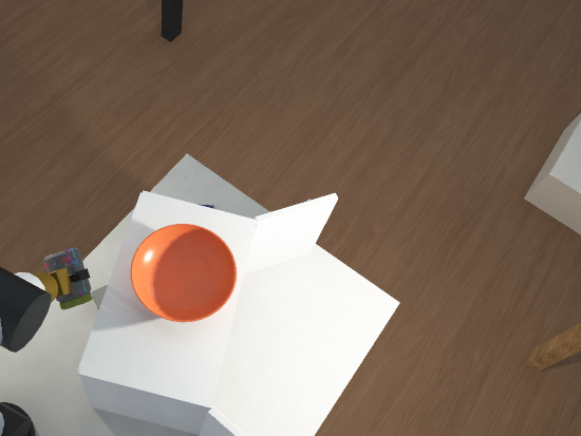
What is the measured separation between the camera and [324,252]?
163.7 cm

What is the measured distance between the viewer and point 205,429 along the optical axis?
4.112 feet

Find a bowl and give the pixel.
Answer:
(183, 272)

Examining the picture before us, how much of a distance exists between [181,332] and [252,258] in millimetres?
343

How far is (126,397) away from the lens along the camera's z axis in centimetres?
120.9

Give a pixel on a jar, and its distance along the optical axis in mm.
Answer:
[72, 266], 1209 mm

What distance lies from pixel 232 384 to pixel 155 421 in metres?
0.18

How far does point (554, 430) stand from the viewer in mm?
2299

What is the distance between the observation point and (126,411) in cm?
132.7

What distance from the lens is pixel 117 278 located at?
1.21 metres

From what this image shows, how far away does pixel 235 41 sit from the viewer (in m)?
2.83

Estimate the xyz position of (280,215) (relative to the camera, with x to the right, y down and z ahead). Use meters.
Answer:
(-0.021, -0.004, 1.336)

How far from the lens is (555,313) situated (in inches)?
98.66

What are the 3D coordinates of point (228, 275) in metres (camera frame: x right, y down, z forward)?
(-0.115, 0.106, 1.225)
